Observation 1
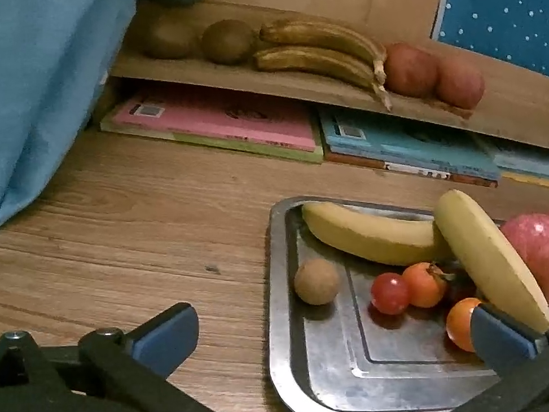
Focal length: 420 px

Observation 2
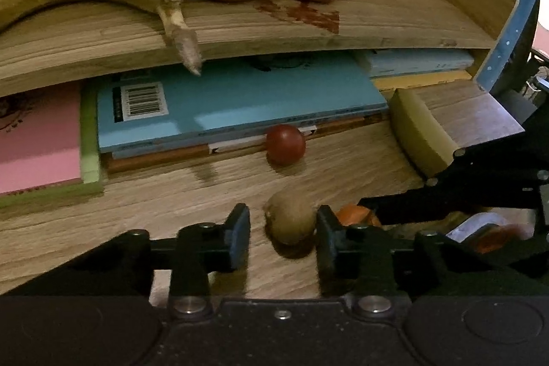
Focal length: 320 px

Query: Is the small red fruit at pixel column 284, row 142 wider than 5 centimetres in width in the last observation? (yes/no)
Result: No.
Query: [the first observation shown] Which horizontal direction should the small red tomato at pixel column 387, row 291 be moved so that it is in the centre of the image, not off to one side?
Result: left
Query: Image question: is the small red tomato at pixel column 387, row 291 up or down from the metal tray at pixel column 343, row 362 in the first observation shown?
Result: up
